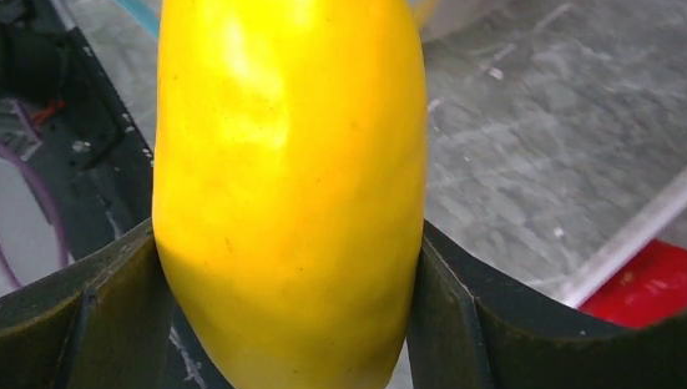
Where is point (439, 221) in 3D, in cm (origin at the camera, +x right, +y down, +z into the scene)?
(6.6, 1.8, 38.1)

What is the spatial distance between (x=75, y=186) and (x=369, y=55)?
1.452 feet

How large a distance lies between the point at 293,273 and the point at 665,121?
0.318 metres

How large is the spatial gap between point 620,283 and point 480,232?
3.86 inches

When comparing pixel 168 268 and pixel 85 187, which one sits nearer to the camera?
pixel 168 268

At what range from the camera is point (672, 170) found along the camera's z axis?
1.109 ft

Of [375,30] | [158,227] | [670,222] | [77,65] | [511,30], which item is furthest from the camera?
[77,65]

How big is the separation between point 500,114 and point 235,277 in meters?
0.296

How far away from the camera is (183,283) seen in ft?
0.383

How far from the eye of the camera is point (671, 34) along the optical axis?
335mm

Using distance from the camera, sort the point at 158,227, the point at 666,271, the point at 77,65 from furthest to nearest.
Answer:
the point at 77,65
the point at 666,271
the point at 158,227

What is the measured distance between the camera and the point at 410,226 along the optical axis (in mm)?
114

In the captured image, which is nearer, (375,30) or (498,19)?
(375,30)

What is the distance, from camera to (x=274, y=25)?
0.090 m

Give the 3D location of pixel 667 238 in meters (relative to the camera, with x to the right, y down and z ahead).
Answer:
(0.196, 0.026, 0.339)

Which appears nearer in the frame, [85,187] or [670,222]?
[670,222]

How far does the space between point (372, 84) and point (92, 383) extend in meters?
0.068

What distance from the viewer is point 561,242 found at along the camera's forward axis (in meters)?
0.359

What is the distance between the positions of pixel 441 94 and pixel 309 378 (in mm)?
289

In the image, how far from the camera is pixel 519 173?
36.5 centimetres

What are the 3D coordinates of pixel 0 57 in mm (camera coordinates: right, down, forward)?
(-253, -100, 376)

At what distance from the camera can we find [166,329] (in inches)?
5.11

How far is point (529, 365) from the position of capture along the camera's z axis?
6.4 cm
